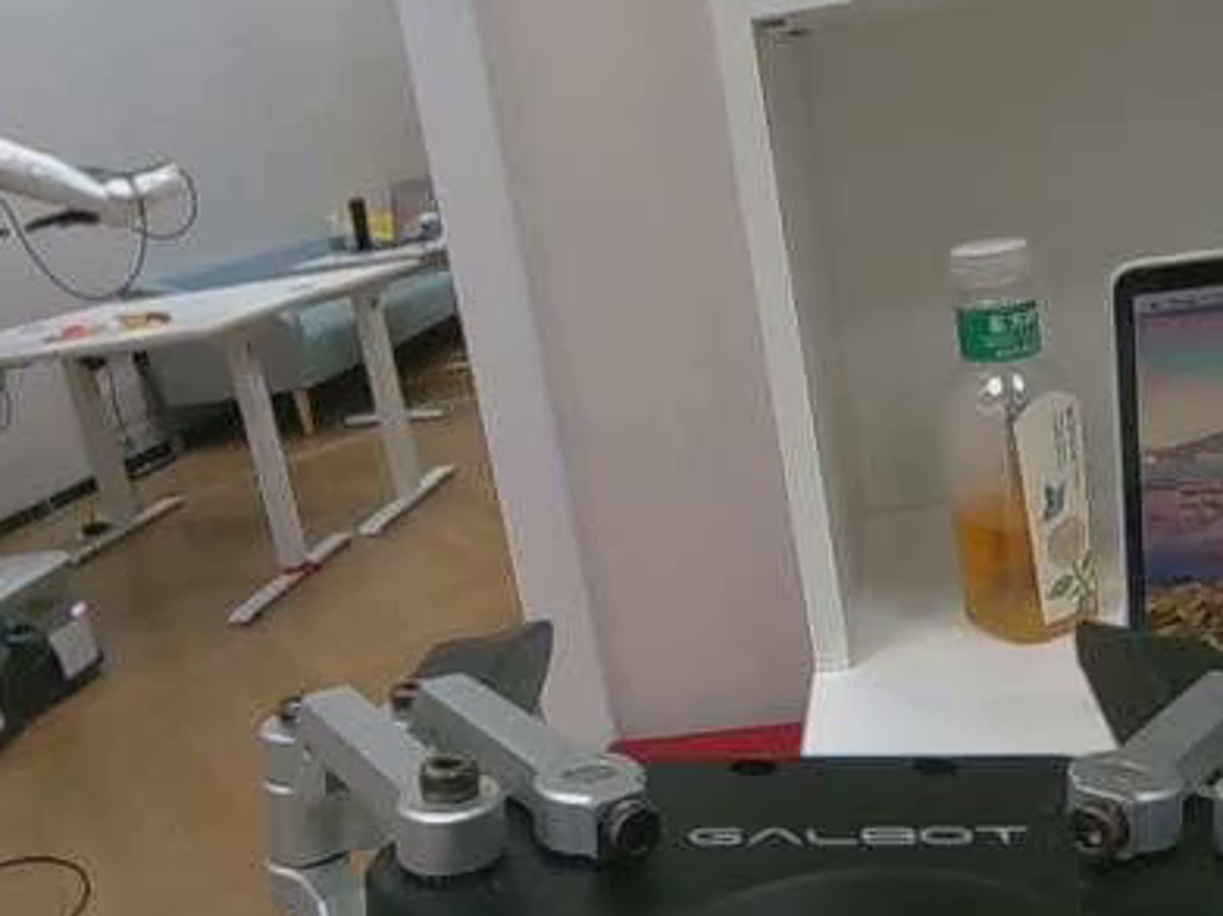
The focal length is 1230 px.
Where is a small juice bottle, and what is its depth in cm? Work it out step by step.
Position in the image: (1011, 414)
Edges: (998, 242), (1030, 641)
Size in the image = √((1030 − 998)² + (641 − 242)²) = 400 px
Real size ≈ 19.8 cm
Depth = focal length × real size ÷ size in the image = 1230 × 19.8 ÷ 400 = 60.9 cm
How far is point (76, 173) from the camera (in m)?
2.676
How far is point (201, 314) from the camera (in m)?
3.147
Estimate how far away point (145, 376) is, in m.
4.873
